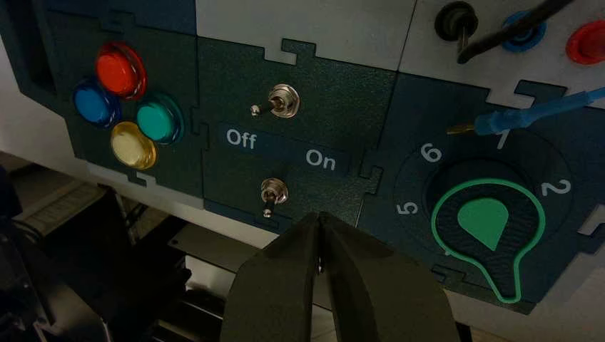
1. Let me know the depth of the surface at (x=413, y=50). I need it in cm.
Close to 12.8 cm.
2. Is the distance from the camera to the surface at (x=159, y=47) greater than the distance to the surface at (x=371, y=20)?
yes
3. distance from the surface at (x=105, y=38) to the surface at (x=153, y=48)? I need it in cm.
Around 3.3 cm, point to point.
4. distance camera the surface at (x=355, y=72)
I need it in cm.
Around 14.0 cm.
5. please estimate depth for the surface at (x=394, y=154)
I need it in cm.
15.1 cm or so.
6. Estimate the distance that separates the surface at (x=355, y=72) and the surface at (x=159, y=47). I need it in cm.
Best guess: 11.0 cm.
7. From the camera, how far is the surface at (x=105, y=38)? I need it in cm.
I'd estimate 17.5 cm.
